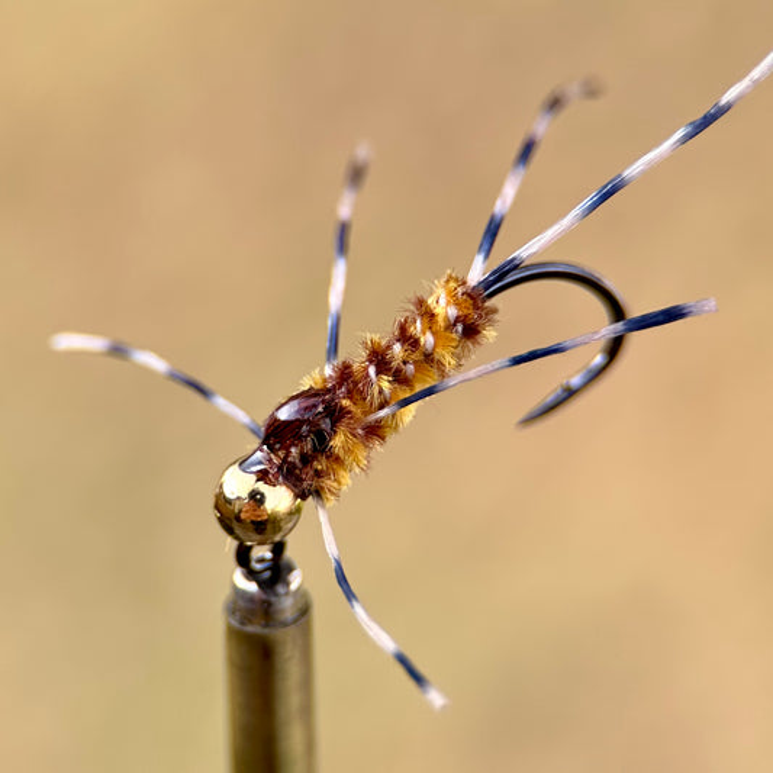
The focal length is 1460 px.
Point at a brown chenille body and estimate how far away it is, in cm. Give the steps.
Pixel: (367, 389)
Opposite edges: (266, 482), (480, 290)
Size in the image = sqrt((480 - 266)^2 + (482 - 290)^2) = 288 px
Actual size ≈ 1.1 cm
Depth = focal length * actual size / size in the image = 1460 * 1.1 / 288 = 5.6 cm
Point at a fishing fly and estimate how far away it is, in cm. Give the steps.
Pixel: (411, 360)
Opposite edges: (219, 517), (770, 70)
Size in the image = sqrt((770 - 219)^2 + (517 - 70)^2) = 710 px
Actual size ≈ 2.8 cm
Depth = focal length * actual size / size in the image = 1460 * 2.8 / 710 = 5.8 cm
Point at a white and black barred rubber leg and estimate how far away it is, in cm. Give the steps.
Pixel: (560, 347)
Opposite edges: (366, 419), (714, 300)
Size in the image = sqrt((714 - 366)^2 + (419 - 300)^2) = 368 px
Actual size ≈ 1.3 cm
Depth = focal length * actual size / size in the image = 1460 * 1.3 / 368 = 5.2 cm
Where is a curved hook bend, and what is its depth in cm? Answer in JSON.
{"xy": [589, 284], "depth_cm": 5.9}
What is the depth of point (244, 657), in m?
0.060
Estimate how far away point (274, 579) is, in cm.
5.9
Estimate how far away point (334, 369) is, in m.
0.057
